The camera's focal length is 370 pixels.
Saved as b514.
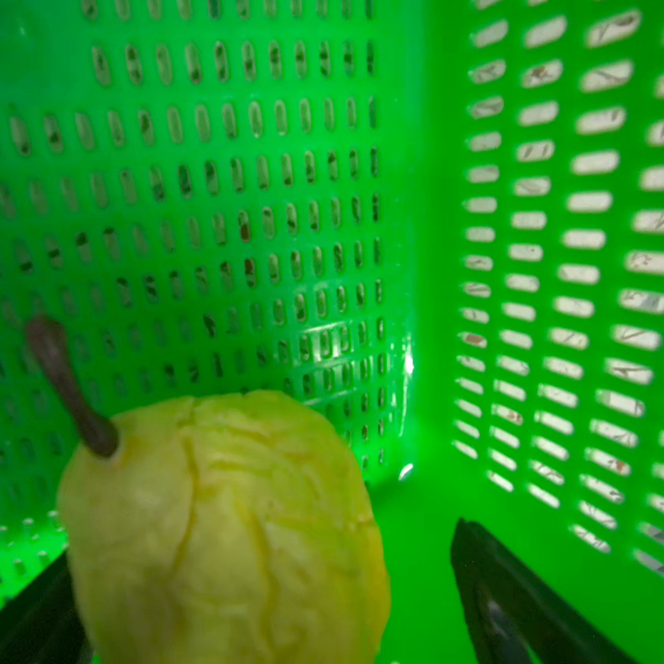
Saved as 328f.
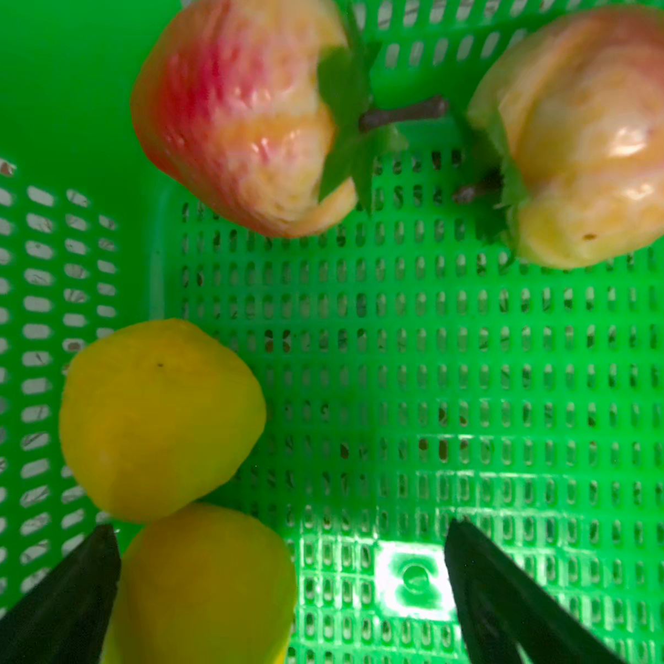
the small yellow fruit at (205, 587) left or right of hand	Left
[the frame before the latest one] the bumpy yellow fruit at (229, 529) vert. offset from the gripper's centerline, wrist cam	3.1 cm up
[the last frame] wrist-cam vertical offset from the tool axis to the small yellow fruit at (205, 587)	0.8 cm down
